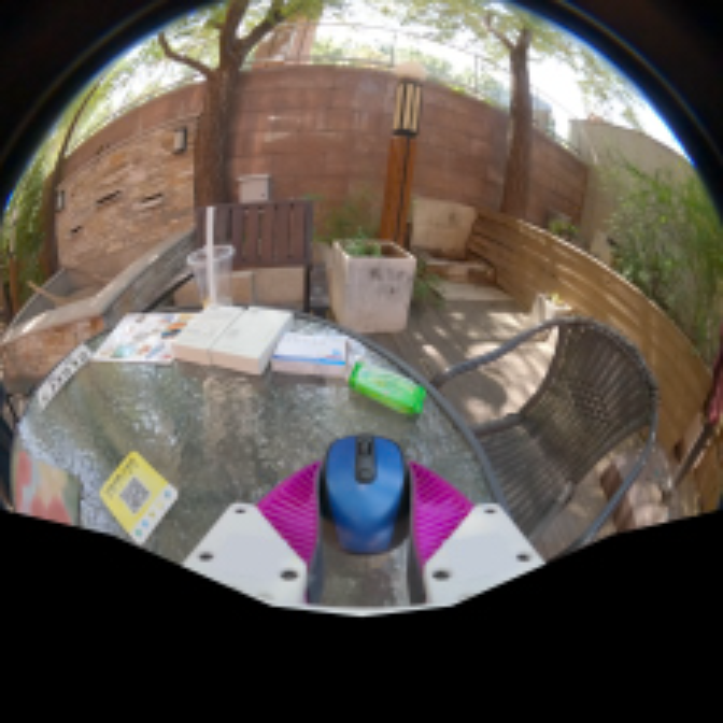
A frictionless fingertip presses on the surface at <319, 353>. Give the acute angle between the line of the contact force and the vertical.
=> 0°
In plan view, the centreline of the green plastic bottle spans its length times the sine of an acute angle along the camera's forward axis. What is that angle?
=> 27°
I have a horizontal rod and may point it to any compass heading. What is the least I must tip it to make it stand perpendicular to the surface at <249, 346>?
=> 88°
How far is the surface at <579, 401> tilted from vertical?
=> 10°
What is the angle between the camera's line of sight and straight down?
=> 52°
